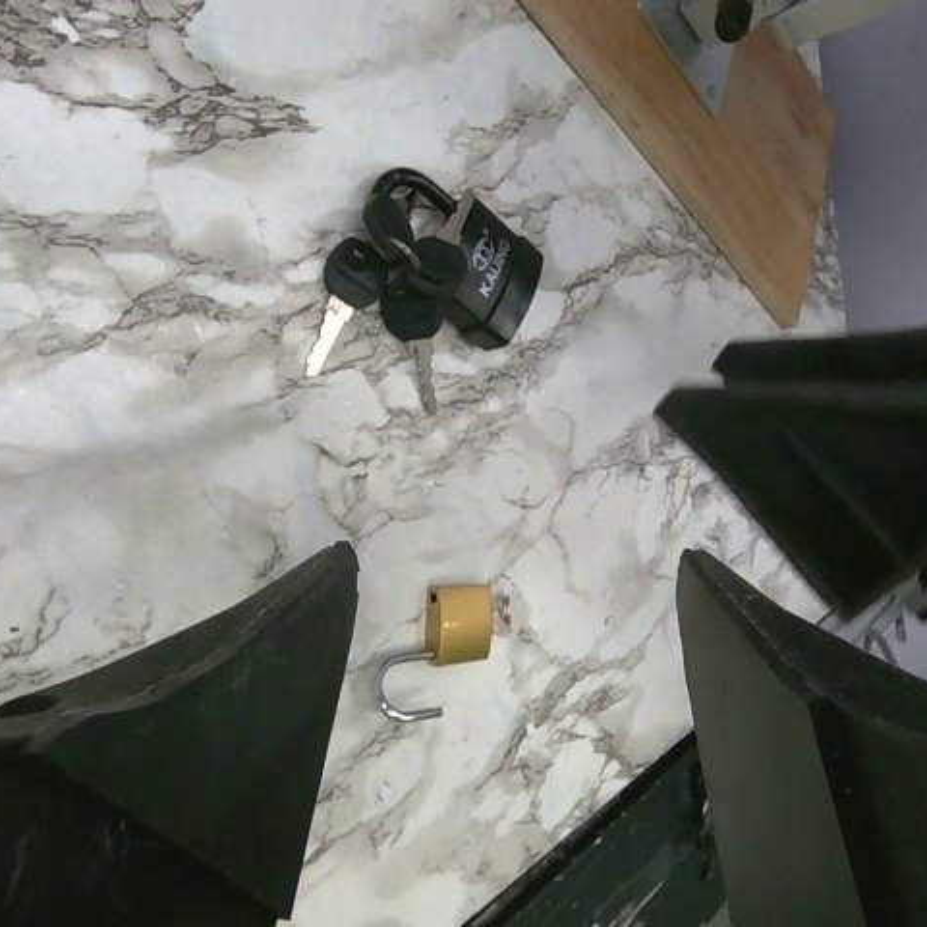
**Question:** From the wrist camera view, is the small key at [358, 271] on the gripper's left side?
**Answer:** Yes.

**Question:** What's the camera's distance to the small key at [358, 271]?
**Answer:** 12.7 in.

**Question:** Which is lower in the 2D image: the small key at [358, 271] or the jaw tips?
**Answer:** The jaw tips.

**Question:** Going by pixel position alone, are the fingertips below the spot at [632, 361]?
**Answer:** Yes.

